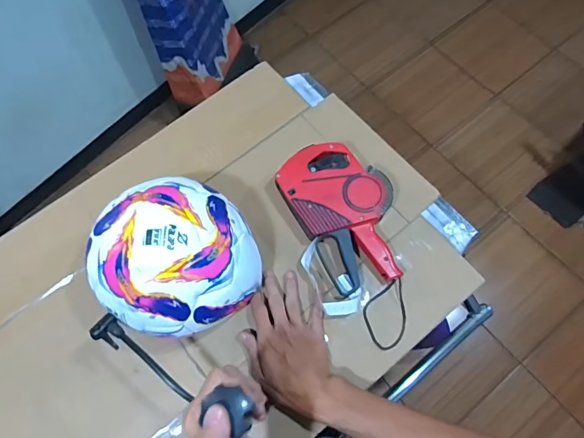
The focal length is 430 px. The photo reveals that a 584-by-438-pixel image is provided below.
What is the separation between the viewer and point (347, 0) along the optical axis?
213.1 centimetres

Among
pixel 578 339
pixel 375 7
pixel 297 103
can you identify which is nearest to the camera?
pixel 297 103

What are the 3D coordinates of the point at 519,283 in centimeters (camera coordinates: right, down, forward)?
(94.0, 26.6, 180.3)

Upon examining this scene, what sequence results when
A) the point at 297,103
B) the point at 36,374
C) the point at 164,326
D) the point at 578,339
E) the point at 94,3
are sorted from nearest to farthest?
the point at 164,326, the point at 36,374, the point at 297,103, the point at 94,3, the point at 578,339

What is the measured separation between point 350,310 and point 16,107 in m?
1.607

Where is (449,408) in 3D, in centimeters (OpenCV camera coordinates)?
(57.3, 69.0, 158.2)

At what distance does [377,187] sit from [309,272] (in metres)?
0.156

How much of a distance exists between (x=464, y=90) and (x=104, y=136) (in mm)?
1586

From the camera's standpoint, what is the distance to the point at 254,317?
0.587 meters

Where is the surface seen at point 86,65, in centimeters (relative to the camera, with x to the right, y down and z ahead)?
(-80.3, -59.8, 166.5)

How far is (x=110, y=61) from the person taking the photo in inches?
67.10

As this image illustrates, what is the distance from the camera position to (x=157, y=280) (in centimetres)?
47.1

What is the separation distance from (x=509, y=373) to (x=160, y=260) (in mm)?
1448

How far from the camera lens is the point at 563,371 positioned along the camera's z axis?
180.0 centimetres

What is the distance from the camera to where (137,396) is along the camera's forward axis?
1.852 feet

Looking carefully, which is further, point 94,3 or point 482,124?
point 482,124

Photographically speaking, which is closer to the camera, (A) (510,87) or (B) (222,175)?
(B) (222,175)

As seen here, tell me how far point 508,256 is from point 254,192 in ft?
4.863

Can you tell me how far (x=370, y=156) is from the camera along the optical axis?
685 millimetres

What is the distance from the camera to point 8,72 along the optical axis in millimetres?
1541

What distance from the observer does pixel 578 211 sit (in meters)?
1.636

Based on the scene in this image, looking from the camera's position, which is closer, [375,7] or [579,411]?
[579,411]

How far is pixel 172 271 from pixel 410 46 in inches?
71.07
